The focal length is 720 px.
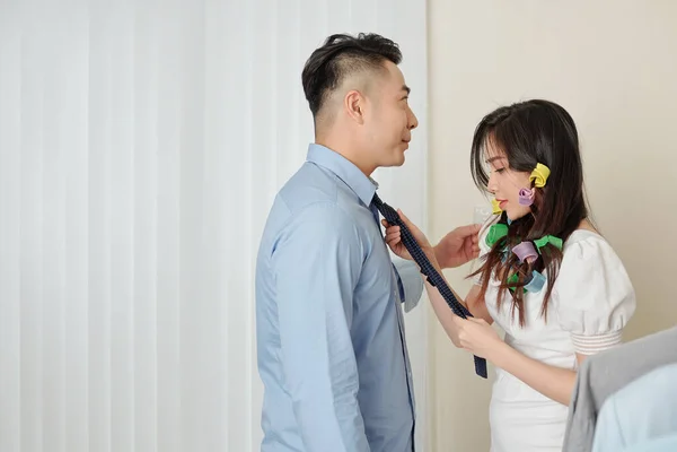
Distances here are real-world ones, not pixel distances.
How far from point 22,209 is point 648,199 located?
82.3 inches

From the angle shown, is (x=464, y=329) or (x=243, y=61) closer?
(x=464, y=329)

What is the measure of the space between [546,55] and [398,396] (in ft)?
4.99

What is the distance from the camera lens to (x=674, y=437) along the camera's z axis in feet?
3.16

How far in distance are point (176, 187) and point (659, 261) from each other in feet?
5.43

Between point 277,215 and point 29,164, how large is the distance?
1257 millimetres

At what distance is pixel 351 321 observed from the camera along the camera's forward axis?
1432 mm

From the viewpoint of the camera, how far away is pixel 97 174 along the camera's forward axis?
7.98 feet

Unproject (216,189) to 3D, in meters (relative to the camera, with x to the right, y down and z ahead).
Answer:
(-0.43, -0.13, 2.50)

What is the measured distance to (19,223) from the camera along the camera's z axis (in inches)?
93.8

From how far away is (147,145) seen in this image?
8.05ft

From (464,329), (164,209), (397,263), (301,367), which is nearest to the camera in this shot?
(301,367)

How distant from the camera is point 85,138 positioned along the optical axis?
2.42 metres

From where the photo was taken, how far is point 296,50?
2.53m

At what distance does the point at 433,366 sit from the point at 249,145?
1.09 meters

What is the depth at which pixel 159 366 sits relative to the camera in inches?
97.0

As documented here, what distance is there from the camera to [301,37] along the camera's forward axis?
2.53m

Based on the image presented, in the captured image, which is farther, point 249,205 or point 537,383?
point 249,205

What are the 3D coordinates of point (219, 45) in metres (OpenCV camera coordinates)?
(-0.41, -0.63, 2.50)

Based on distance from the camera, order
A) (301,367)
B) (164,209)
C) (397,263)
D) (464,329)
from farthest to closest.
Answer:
(164,209), (397,263), (464,329), (301,367)

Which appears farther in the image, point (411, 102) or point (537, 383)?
point (411, 102)

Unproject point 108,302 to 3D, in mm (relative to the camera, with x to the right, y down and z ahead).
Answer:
(-779, 258, 2436)

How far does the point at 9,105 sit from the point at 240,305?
3.33 feet
